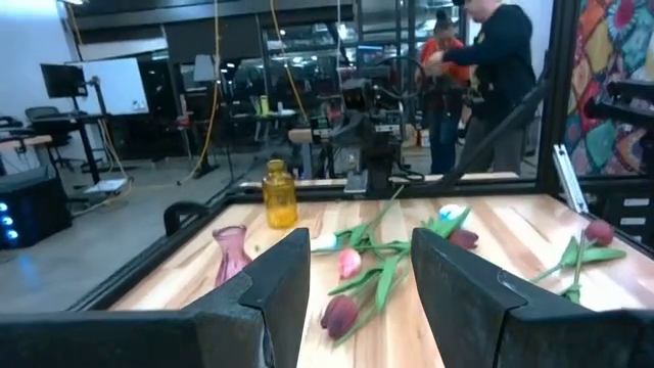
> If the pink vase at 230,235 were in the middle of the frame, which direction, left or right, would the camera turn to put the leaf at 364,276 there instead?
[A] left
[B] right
B
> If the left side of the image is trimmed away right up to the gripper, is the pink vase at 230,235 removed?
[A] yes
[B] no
A
